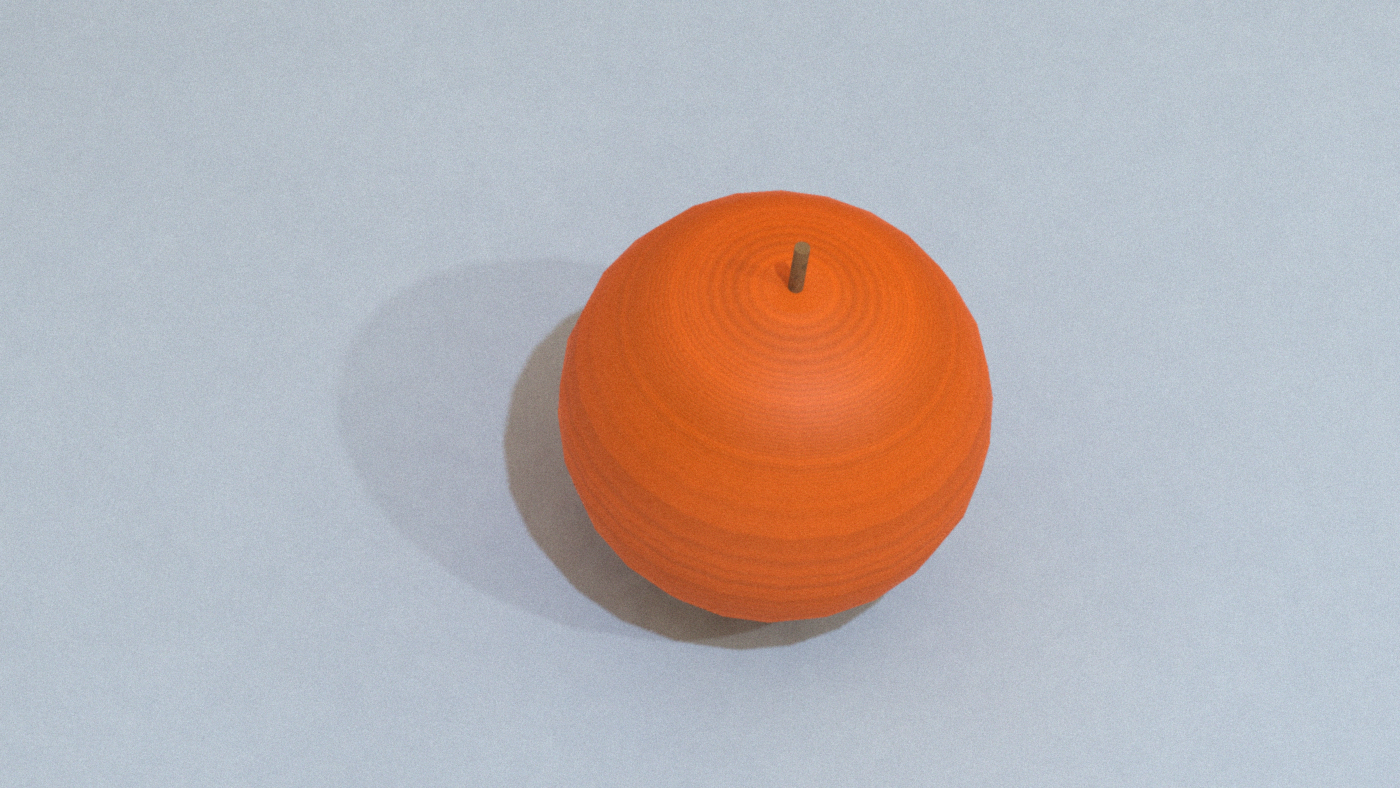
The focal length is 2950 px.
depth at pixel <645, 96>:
57.5cm
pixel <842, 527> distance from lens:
46.5cm
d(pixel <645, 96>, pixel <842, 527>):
13.9cm
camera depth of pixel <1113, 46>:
59.2cm
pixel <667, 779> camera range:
49.1cm
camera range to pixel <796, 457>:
46.0cm
